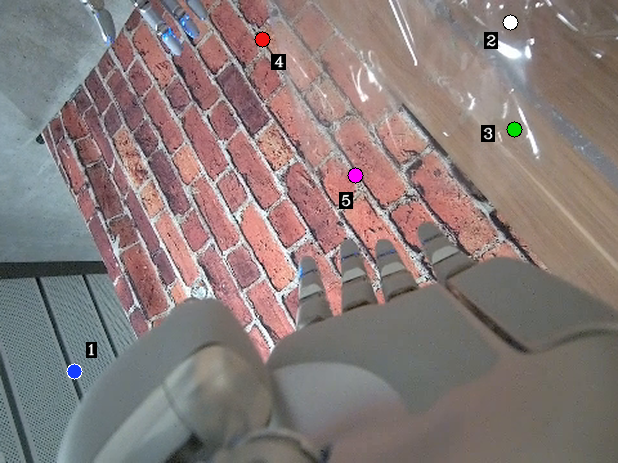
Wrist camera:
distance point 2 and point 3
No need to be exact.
Estimated: 0.11 m.

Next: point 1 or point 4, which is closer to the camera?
Looks like point 4.

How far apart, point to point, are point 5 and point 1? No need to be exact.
It's about 1.35 m.

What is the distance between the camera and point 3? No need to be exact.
Depth: 0.28 m.

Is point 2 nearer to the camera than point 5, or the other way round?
Going with point 2.

